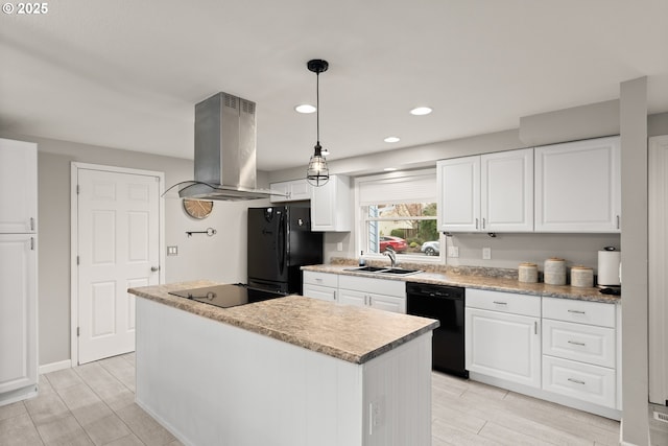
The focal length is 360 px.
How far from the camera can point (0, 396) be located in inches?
114

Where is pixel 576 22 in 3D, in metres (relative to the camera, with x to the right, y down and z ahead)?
(1.10, -0.91, 1.63)

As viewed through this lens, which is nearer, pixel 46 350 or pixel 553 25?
pixel 553 25

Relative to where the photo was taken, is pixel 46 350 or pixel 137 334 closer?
pixel 137 334

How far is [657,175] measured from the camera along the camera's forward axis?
2889mm

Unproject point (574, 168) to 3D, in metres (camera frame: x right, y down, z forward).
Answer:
(1.97, -0.44, 2.94)

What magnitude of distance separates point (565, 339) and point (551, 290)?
373 mm

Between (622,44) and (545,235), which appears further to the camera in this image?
(545,235)

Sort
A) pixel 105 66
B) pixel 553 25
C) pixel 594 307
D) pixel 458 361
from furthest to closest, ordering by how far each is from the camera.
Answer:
pixel 458 361 > pixel 594 307 > pixel 105 66 > pixel 553 25

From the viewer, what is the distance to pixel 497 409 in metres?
2.75

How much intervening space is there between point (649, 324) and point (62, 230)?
17.9 feet

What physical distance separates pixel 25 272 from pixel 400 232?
12.5 feet

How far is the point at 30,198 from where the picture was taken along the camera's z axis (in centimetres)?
301

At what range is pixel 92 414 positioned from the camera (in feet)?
9.00

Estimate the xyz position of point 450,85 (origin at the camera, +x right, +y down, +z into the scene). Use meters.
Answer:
(0.76, -0.90, 2.34)

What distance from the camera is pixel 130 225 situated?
415 centimetres

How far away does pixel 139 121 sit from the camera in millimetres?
3078

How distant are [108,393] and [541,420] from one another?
348 cm

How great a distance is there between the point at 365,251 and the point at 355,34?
11.3 ft

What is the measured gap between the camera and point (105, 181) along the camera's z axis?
156 inches

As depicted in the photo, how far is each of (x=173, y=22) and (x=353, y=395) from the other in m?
1.78

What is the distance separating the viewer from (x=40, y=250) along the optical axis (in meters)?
3.56

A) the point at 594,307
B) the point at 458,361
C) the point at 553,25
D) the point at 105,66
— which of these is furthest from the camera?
the point at 458,361
